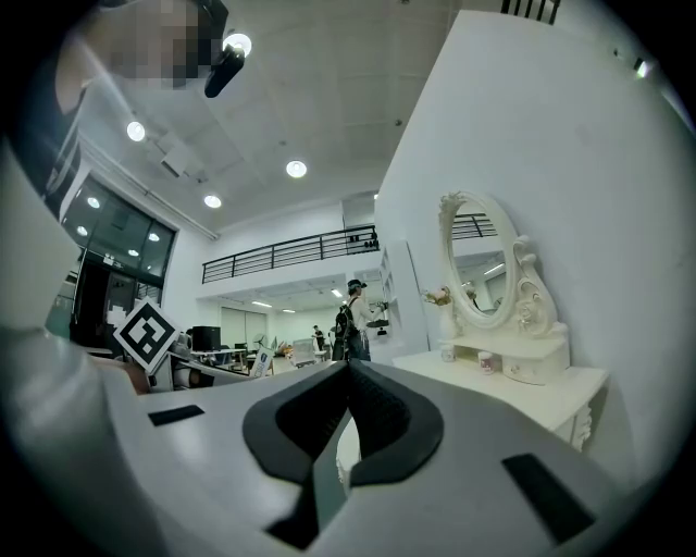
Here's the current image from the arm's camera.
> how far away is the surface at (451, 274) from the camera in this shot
877 millimetres
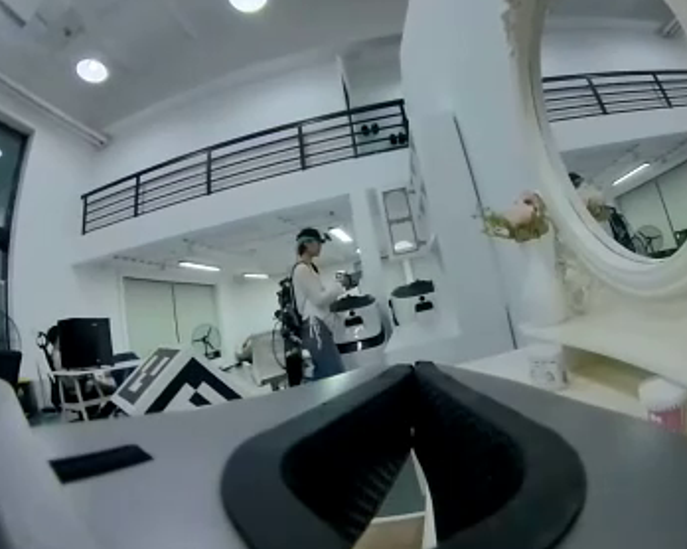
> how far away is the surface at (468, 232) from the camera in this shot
1278 millimetres
